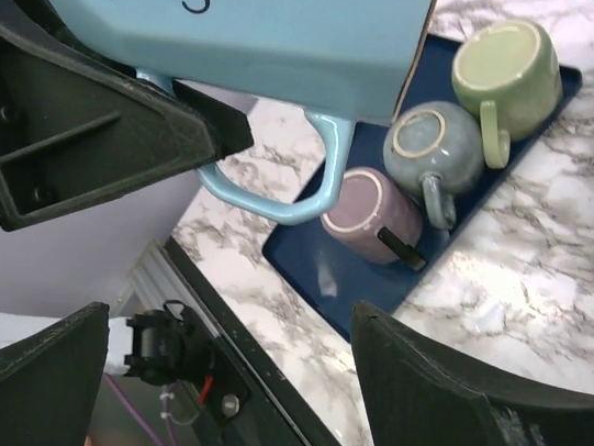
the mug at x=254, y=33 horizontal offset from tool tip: right: 8 millimeters
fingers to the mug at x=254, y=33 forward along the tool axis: 25 millimeters
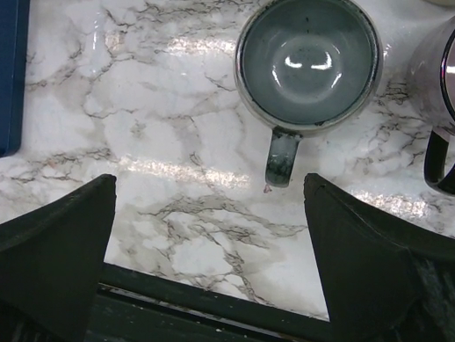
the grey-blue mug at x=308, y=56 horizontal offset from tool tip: right: 75 millimeters
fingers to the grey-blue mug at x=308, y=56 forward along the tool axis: 142 millimeters
